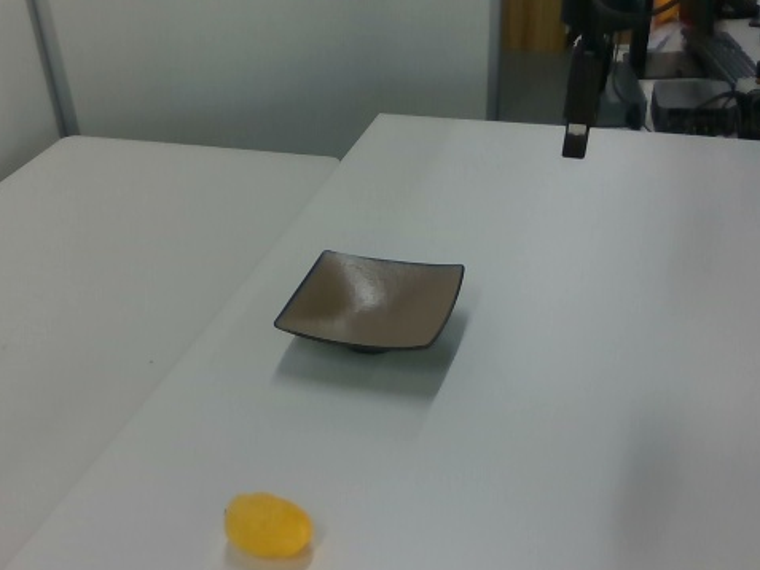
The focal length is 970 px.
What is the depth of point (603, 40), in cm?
88.4
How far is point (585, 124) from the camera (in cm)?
91.3
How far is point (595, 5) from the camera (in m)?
0.868
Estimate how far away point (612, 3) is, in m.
0.863
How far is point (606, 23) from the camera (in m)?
0.873
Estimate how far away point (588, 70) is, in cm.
86.9
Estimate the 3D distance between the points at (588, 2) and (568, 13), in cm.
2.4
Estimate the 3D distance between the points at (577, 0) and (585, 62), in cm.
5.9
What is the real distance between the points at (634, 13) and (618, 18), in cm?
1.7
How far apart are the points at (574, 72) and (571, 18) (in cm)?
5.5
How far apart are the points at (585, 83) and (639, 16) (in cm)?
8.3
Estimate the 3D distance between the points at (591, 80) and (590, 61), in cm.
1.7
